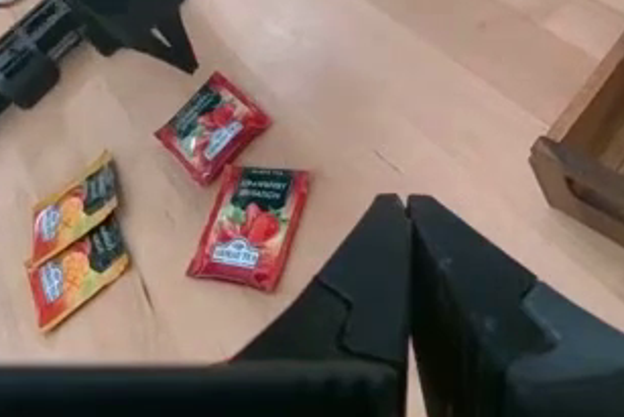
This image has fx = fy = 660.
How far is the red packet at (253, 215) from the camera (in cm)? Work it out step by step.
Actual size ~ 7.3 cm
Edges: (232, 281), (269, 169)
Apparent size = sqrt((269 - 232)**2 + (281 - 169)**2) = 118 px
Depth = focal length * actual size / apparent size = 660 * 7.3 / 118 = 40.8 cm
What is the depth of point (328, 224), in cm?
38.4
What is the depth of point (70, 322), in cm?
42.9
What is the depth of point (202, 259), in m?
0.404
